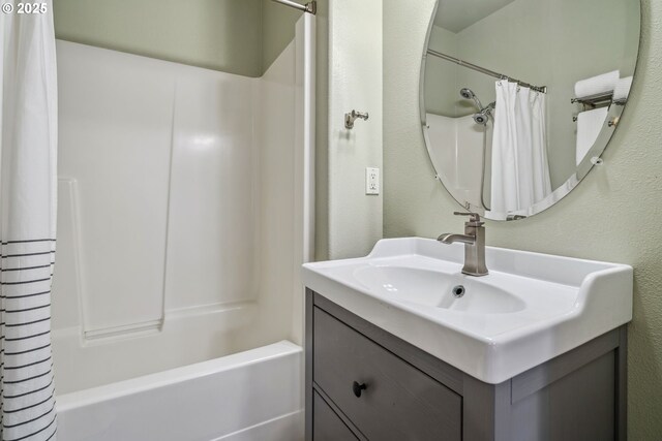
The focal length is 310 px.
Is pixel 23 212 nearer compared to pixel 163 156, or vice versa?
pixel 23 212

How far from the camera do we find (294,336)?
135 cm

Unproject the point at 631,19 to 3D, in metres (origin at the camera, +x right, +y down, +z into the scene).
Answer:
(0.67, -0.45, 0.70)

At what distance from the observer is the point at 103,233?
61.5 inches

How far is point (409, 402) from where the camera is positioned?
59 cm

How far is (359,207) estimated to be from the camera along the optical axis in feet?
4.30

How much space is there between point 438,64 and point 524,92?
37cm

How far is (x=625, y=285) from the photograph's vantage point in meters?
0.66

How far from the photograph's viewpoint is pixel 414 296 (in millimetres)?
919

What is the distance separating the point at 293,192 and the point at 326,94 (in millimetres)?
448

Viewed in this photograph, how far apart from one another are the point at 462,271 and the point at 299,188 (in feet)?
2.38

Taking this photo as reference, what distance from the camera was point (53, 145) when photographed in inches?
35.1

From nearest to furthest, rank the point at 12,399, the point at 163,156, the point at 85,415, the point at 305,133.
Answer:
1. the point at 12,399
2. the point at 85,415
3. the point at 305,133
4. the point at 163,156

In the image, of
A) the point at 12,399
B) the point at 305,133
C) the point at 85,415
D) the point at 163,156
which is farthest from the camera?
the point at 163,156

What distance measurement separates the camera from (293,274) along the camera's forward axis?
56.7 inches

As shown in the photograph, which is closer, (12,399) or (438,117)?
(12,399)

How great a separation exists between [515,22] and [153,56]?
5.71 ft

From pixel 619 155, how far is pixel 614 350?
0.43m

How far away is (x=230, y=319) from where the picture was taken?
1812 mm

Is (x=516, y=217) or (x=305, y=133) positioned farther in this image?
(x=305, y=133)

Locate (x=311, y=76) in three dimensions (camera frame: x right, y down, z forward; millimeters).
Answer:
(-79, -595, 1291)

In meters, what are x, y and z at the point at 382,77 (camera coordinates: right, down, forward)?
(0.23, -0.63, 1.38)

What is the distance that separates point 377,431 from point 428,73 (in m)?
1.16
